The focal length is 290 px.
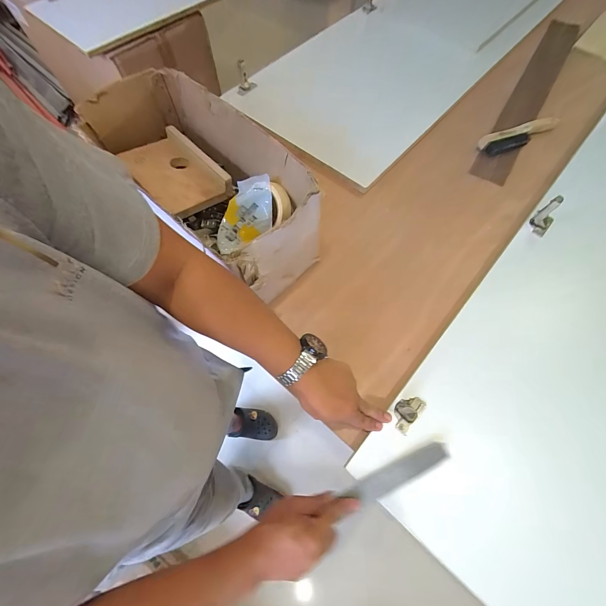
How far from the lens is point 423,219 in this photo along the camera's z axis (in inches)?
24.96

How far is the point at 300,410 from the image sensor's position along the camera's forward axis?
1175 millimetres

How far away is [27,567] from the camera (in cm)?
18.0

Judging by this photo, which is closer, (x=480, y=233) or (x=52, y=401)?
(x=52, y=401)

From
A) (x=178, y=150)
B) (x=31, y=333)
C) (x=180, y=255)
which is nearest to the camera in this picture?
(x=31, y=333)

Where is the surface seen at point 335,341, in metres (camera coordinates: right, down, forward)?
(0.059, 0.071, 0.530)

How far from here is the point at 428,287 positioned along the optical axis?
0.555 meters

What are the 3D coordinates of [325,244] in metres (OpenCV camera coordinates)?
(0.048, -0.124, 0.616)

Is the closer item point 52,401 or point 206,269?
point 52,401

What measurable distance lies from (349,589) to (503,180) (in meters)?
1.377

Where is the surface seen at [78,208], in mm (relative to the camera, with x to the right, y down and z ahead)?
(-162, -68, 208)

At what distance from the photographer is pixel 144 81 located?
1.827 feet

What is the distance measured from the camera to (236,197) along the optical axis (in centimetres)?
53.0

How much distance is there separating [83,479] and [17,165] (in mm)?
212

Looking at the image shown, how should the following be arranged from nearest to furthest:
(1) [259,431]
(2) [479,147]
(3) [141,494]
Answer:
(3) [141,494] < (2) [479,147] < (1) [259,431]

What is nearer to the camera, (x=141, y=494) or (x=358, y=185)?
(x=141, y=494)

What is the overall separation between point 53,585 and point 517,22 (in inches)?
65.27

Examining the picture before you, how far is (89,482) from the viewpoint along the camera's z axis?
0.697ft

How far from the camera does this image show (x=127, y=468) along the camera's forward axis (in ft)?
0.786

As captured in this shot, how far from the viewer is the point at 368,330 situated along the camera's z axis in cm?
53.1

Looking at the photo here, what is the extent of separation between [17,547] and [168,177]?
1.809 ft

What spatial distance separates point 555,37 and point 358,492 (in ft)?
4.751

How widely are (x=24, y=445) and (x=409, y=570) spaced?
1.307 metres
